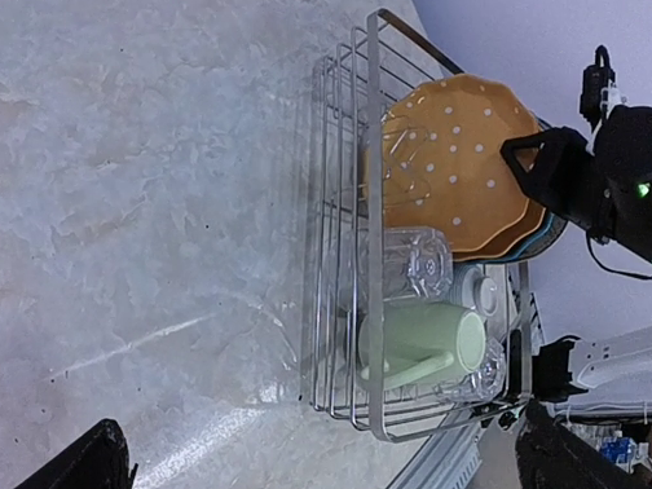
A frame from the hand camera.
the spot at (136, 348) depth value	31.2 cm
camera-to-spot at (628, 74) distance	57.6 cm
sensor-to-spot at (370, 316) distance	33.9 cm
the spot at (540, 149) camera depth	35.1 cm
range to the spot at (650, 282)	65.9 cm
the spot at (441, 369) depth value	37.7 cm
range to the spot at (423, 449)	52.9 cm
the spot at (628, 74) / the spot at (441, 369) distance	56.5 cm
